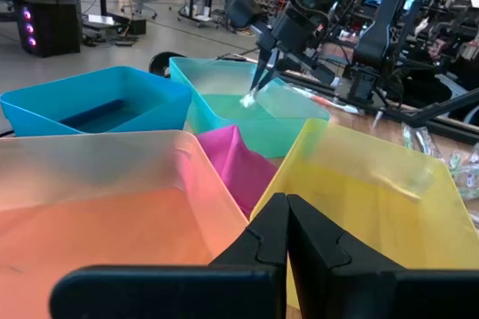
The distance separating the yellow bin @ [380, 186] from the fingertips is 402 mm.
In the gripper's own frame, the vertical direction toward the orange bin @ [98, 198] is down.
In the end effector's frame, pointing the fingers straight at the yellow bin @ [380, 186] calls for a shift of 185 mm to the right and 141 mm down.
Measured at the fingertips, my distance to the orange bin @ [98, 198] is 277 mm.
